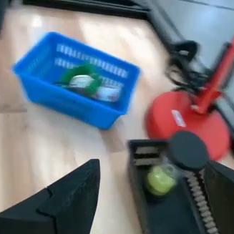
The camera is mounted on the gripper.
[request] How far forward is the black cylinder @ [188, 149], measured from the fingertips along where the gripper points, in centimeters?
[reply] About 12.1cm
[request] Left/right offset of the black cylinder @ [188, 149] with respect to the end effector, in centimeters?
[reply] 4.9cm to the right
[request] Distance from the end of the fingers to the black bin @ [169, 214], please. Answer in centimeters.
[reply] About 21.2cm
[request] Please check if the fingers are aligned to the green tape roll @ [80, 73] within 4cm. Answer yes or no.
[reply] No
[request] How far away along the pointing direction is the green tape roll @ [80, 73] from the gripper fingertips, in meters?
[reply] About 0.275m
